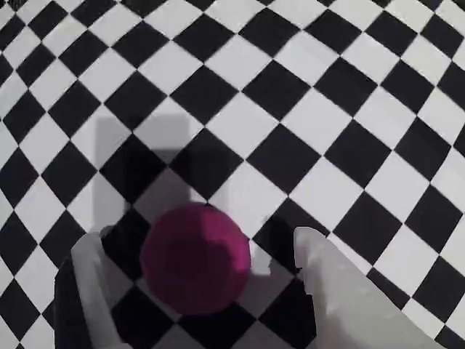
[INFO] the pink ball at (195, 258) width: 0.032 meters
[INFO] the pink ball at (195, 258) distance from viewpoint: 0.106 meters
